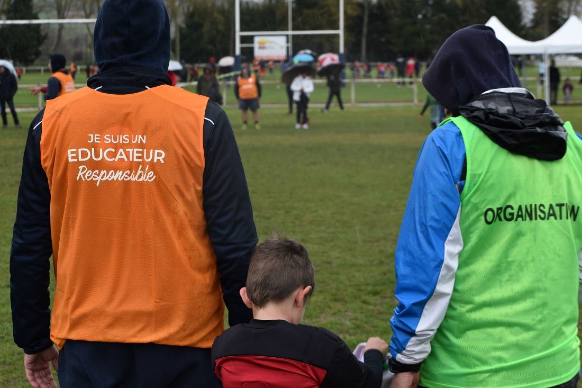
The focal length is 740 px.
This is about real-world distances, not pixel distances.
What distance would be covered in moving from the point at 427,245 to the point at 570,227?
0.52 meters

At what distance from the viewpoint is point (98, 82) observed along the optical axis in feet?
8.05

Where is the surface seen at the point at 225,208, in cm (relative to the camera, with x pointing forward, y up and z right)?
(235, -5, -21)

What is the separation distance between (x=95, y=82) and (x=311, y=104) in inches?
1256

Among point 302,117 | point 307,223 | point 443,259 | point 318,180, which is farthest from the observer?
point 302,117

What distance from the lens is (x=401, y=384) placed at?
2416 mm

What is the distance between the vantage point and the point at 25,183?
8.16ft

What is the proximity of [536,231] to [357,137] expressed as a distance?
17.2 metres

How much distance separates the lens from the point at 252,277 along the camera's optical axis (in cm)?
236

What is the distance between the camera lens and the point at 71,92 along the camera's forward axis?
249 centimetres

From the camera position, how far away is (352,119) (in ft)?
83.6

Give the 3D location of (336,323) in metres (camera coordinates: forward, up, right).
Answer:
(5.57, -0.98, 0.34)

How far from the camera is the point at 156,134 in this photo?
7.70 ft

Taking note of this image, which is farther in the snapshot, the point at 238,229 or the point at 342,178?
the point at 342,178

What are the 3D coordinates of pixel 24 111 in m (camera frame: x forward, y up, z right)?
(26.38, 2.92, -9.49)

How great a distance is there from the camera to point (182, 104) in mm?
2375

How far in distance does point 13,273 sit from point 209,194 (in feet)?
2.48

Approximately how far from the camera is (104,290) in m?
2.37

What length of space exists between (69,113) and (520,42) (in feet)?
90.9

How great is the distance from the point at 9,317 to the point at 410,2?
71330mm

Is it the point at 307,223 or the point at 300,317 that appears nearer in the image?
the point at 300,317

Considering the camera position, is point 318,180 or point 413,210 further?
point 318,180

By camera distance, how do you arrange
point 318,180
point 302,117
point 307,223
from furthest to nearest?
point 302,117 → point 318,180 → point 307,223
